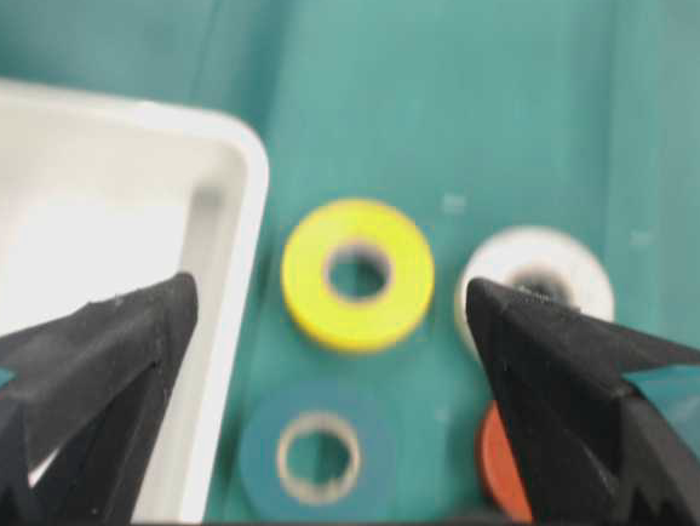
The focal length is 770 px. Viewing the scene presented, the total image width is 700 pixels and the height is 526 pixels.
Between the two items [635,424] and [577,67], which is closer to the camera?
[635,424]

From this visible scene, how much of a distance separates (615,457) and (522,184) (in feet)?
1.159

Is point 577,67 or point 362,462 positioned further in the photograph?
point 577,67

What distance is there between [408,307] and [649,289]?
13.7 cm

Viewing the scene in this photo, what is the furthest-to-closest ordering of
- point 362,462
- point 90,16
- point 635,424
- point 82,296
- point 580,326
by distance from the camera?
point 90,16 > point 82,296 > point 362,462 > point 580,326 > point 635,424

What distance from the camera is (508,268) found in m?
0.391

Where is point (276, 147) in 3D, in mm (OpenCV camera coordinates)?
(-41, -64, 428)

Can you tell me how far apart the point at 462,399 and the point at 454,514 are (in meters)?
0.055

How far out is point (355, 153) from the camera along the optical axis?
0.430m

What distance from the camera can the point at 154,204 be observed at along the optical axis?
1.361 feet

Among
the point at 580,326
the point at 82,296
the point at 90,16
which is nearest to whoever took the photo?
the point at 580,326

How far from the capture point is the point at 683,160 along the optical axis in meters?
0.448

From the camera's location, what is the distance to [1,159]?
16.15 inches

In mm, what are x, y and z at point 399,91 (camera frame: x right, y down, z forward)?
(28, -99, 448)

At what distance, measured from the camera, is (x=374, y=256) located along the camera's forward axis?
395mm

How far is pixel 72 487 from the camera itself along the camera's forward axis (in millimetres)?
118

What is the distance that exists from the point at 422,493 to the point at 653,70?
0.289 metres

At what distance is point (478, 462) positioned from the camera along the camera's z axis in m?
0.367

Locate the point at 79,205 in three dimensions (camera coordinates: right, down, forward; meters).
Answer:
(-0.145, -0.031, 0.409)

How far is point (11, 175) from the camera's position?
41.1 cm

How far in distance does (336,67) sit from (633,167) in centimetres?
18.0

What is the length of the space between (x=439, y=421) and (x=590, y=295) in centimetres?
9.9

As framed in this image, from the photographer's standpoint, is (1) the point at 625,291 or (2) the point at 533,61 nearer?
(1) the point at 625,291
